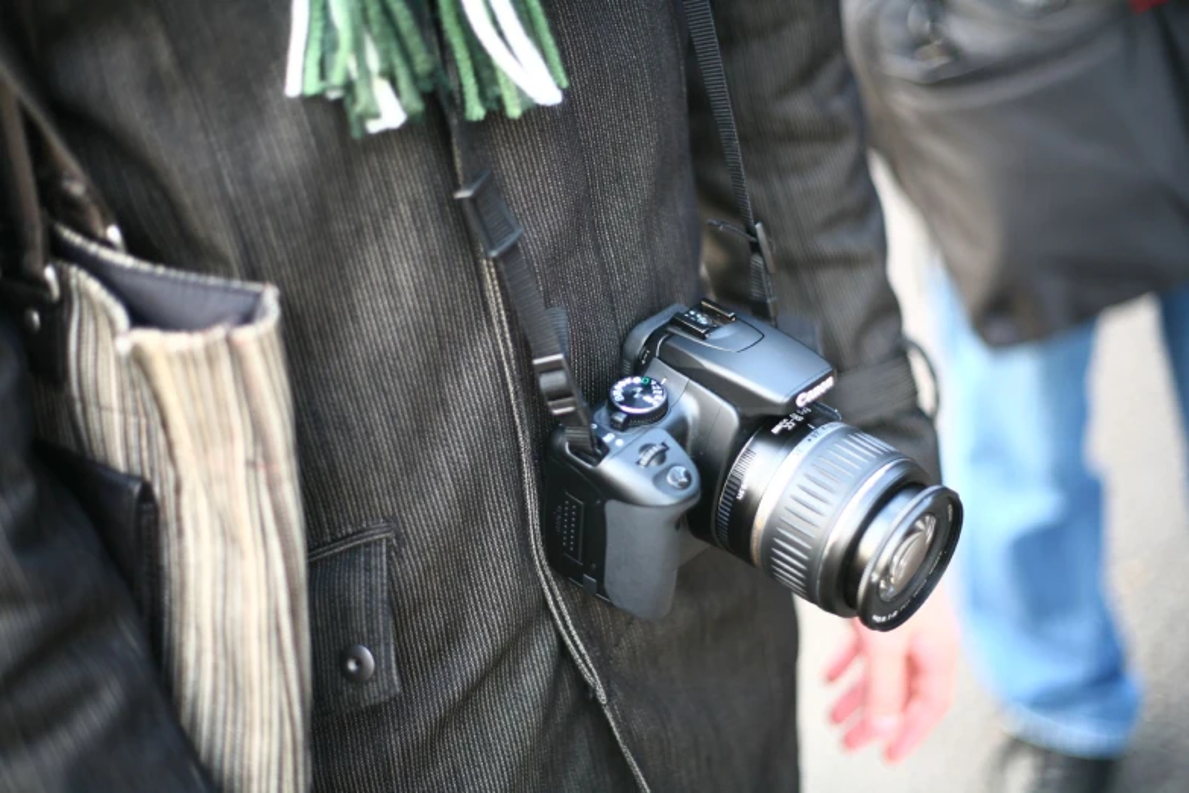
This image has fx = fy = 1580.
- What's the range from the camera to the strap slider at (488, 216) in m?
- ~0.501 metres
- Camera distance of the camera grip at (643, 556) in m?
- ~0.545 metres
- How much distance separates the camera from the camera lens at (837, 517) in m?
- ~0.570 metres
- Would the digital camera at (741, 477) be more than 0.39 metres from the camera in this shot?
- yes
